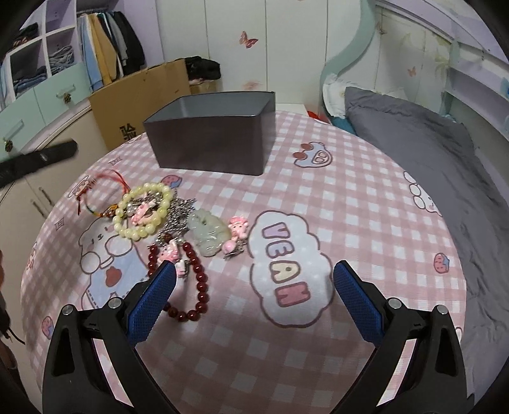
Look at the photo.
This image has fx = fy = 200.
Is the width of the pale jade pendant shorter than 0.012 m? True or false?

false

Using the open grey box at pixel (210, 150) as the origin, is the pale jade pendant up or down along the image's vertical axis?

down

